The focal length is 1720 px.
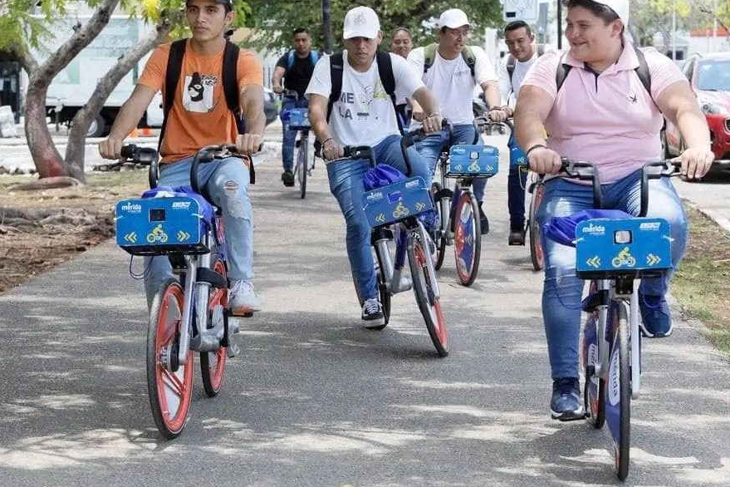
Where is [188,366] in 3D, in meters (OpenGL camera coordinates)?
(-0.73, -0.51, -7.08)

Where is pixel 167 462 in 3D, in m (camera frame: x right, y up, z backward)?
(-0.75, -0.83, -6.48)

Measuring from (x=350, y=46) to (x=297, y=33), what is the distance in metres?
10.4

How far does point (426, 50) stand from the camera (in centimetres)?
1298

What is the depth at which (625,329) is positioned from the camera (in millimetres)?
6196

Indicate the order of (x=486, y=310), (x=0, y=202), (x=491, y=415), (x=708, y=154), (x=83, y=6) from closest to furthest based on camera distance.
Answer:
(x=708, y=154), (x=491, y=415), (x=486, y=310), (x=0, y=202), (x=83, y=6)

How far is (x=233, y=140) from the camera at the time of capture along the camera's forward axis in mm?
7954

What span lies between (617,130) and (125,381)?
9.40ft

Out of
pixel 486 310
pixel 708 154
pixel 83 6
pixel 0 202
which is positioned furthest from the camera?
pixel 83 6

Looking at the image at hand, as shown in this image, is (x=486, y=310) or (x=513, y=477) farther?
(x=486, y=310)

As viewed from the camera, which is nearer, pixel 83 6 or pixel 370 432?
pixel 370 432

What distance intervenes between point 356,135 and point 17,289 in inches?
121

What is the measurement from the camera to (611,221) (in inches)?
240

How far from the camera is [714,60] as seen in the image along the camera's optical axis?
2565cm

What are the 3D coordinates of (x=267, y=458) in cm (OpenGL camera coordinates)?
(-37, -82, -657)

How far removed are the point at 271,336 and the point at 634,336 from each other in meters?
3.68

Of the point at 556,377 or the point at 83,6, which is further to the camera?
the point at 83,6

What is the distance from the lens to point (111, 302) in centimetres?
1107

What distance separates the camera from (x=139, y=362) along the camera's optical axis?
28.8 feet

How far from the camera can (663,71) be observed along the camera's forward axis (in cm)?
672

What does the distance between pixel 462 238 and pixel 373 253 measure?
2.40 meters

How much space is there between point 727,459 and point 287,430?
5.81ft

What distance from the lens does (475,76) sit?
12.8 m
